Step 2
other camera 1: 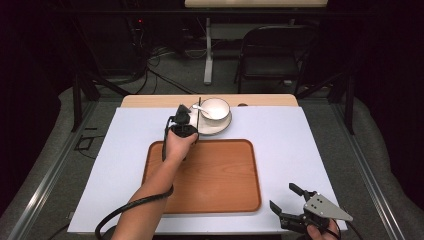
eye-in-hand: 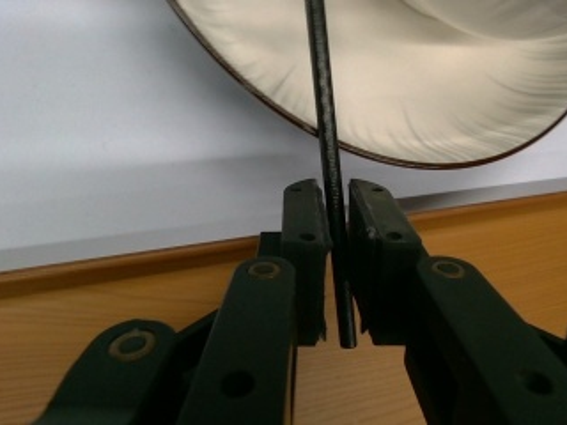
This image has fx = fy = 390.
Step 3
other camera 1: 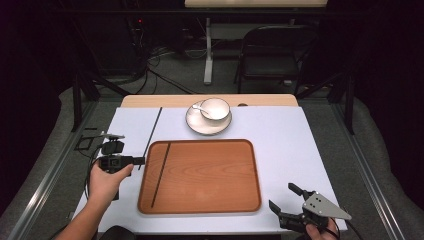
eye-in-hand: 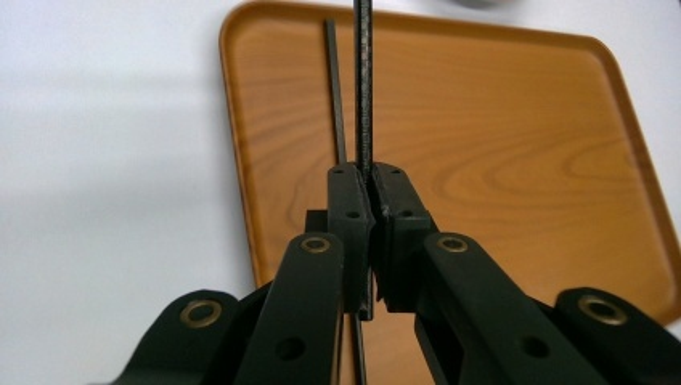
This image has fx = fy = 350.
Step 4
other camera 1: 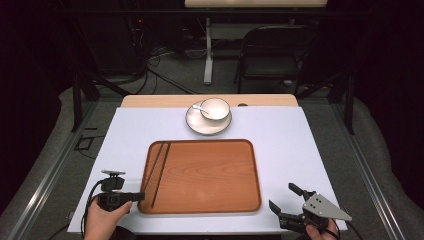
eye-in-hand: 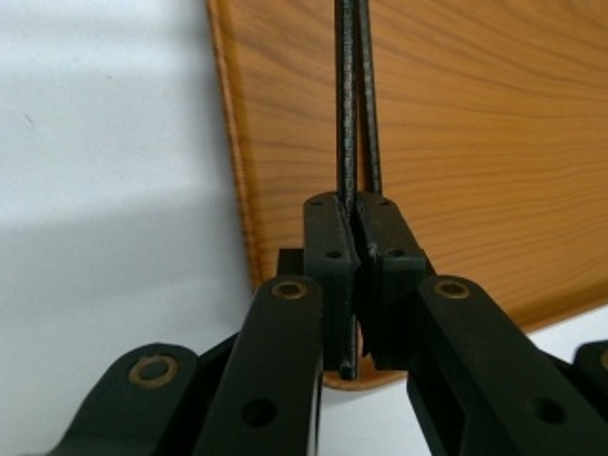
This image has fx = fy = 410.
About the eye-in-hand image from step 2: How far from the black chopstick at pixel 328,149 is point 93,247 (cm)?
Approximately 7.6 centimetres

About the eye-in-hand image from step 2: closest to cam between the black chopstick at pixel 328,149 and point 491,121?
The black chopstick at pixel 328,149

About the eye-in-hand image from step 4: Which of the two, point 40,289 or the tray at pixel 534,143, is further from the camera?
The tray at pixel 534,143

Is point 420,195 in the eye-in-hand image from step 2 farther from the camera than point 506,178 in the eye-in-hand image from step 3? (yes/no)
No

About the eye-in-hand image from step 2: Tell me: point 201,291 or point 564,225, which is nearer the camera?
Point 201,291

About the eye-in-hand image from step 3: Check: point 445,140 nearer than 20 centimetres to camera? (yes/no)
No

